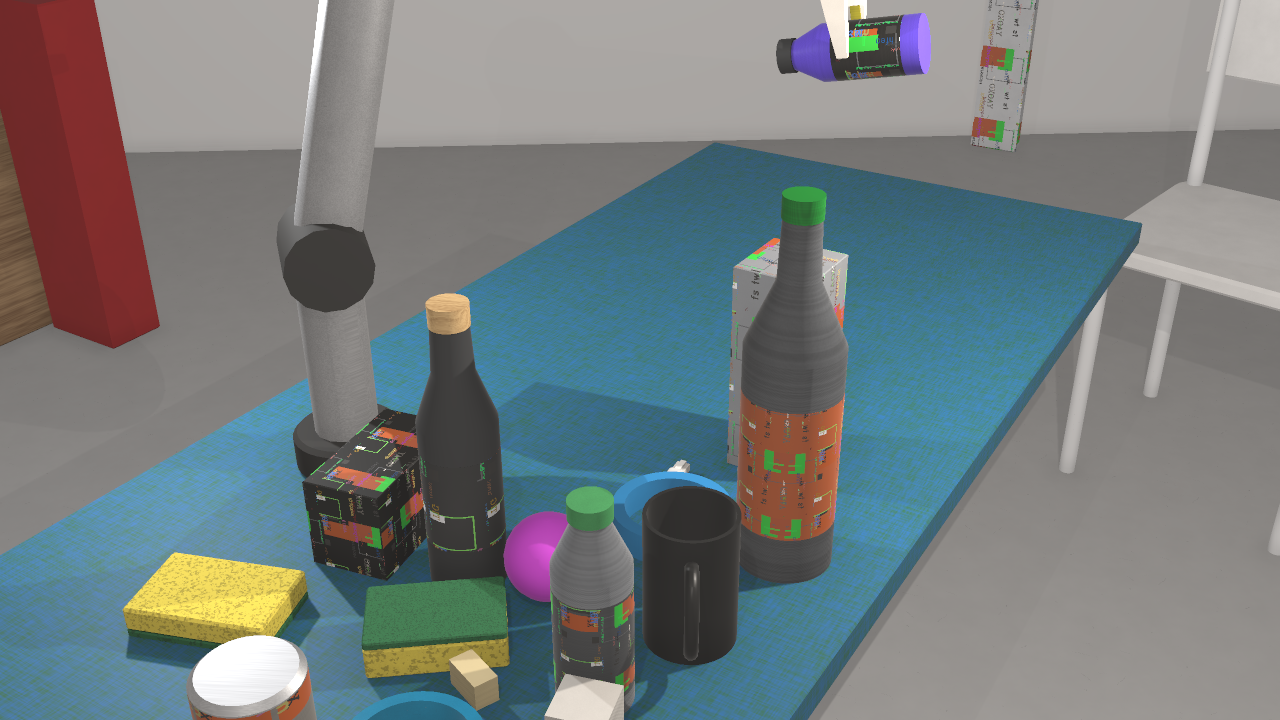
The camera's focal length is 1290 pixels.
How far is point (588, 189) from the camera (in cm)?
372.5
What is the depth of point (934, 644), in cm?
198.3
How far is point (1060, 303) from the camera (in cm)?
141.4
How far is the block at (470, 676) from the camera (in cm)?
87.5
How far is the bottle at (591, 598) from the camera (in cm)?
86.7
